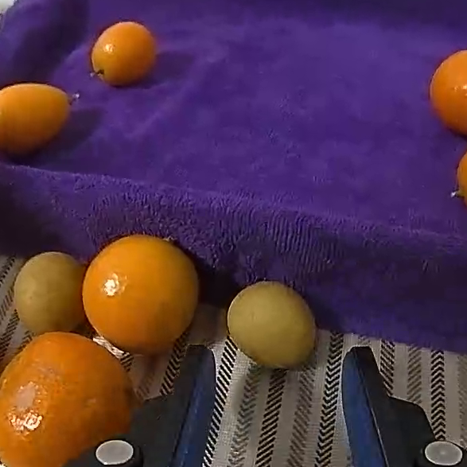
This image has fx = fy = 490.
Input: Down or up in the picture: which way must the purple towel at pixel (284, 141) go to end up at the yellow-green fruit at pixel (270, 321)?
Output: down
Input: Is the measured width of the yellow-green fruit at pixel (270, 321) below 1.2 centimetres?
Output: no
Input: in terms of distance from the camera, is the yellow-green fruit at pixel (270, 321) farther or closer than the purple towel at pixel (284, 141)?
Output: closer
